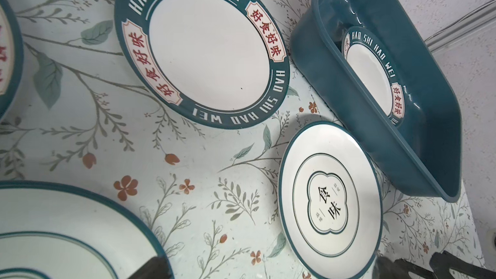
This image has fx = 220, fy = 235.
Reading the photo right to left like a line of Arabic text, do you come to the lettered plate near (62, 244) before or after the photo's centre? After
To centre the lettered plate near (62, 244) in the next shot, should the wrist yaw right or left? Left
